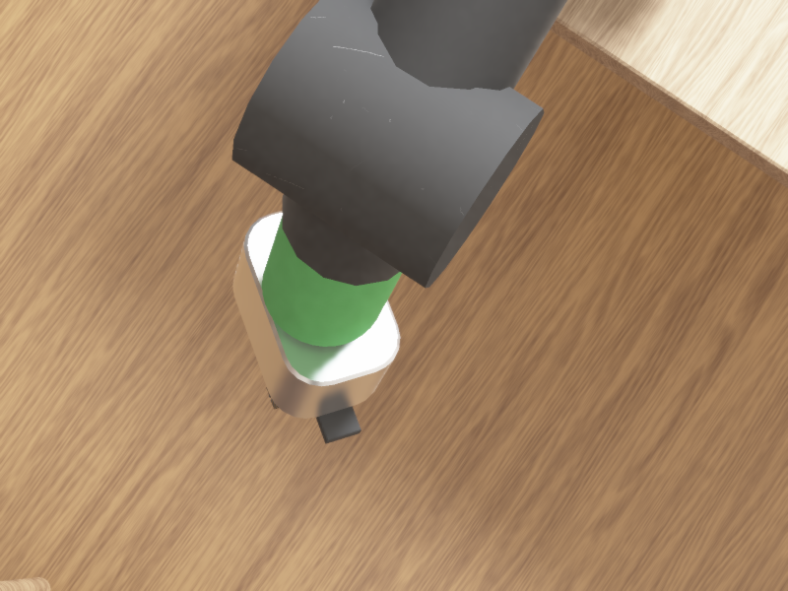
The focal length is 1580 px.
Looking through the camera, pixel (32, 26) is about 1.93 m away.
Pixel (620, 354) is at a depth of 1.87 m.
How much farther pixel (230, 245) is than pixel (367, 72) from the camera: 1.37 m.
